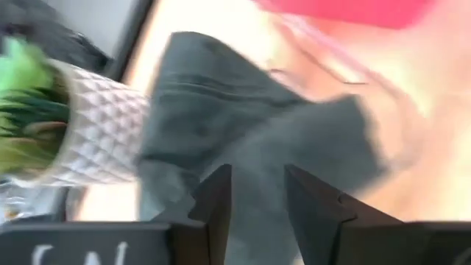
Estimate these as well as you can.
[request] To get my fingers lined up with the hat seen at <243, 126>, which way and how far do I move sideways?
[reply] Left 0.6 cm
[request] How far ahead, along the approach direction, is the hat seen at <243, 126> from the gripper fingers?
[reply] About 8.2 cm
